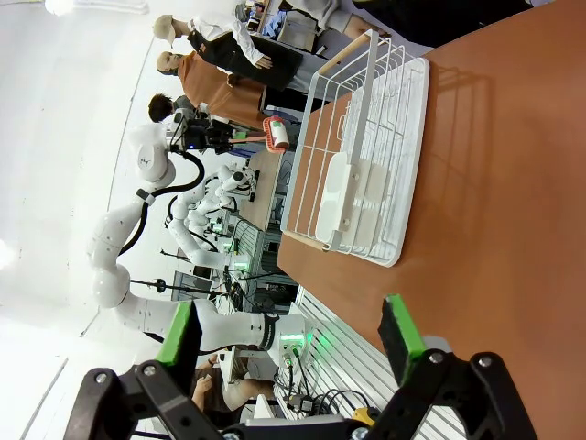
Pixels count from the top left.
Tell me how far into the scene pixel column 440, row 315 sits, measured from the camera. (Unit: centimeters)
47.0 centimeters or so.
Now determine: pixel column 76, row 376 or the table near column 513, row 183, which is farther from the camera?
Pixel column 76, row 376 lies farther out.
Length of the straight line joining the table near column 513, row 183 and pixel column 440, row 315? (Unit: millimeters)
I'd say 227 millimeters.
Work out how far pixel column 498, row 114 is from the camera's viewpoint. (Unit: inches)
Maybe 16.6 inches.
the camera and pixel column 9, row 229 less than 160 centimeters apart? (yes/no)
No
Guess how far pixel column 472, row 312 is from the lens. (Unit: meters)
I'd estimate 0.412 meters.
